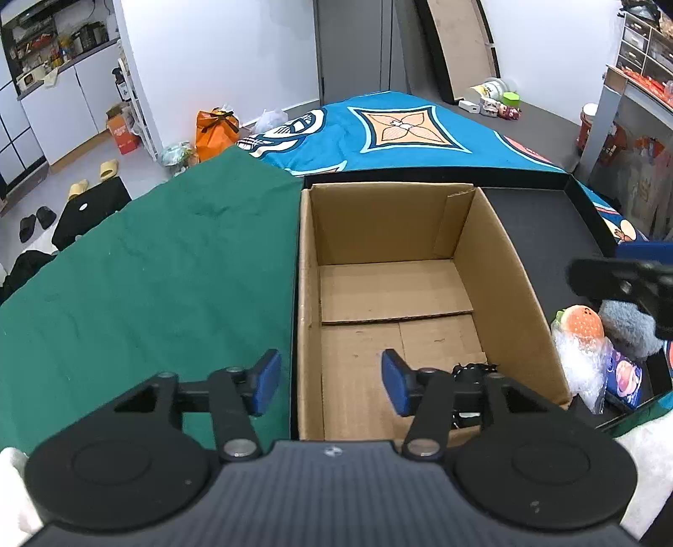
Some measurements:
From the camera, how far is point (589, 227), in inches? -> 13.1 in
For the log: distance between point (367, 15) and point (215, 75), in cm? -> 72.0 cm
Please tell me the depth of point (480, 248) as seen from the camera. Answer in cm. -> 24.7 cm
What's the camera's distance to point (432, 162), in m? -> 0.444 m
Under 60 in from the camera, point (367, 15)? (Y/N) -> Y
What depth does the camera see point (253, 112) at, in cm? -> 134.7 cm
